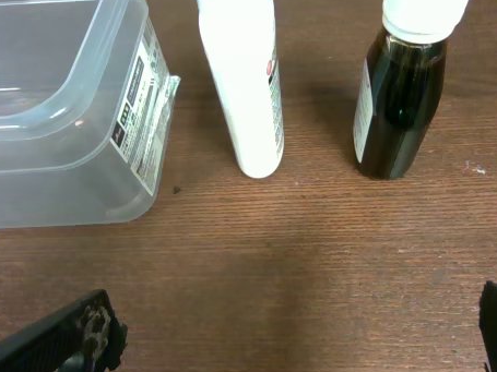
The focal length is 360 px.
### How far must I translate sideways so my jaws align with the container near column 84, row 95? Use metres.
The left-right offset of the container near column 84, row 95 with respect to the end effector is 0.071 m to the left.

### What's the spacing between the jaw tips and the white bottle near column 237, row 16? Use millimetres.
From the fingertips, the distance to the white bottle near column 237, row 16 comes to 102 mm.

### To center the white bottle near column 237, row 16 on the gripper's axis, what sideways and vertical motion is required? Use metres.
The in-plane displacement from the gripper axis to the white bottle near column 237, row 16 amounts to 0.017 m to the left and 0.072 m up.

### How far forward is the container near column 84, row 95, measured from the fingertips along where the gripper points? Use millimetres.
Looking down the gripper's axis, the fingertips are behind the container near column 84, row 95 by 55 mm.

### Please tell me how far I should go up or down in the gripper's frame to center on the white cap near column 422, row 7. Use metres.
The gripper's vertical error to the white cap near column 422, row 7, expressed in its own frame, is 0.075 m up.

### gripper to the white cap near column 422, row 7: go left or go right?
Relative to the end effector, the white cap near column 422, row 7 falls on the right.

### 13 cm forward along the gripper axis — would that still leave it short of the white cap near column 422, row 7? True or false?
false

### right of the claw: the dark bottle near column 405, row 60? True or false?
true

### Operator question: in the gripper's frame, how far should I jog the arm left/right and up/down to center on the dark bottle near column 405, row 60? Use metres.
The alignment correction needed for the dark bottle near column 405, row 60 in the end effector's frame is 0.050 m to the right and 0.056 m up.

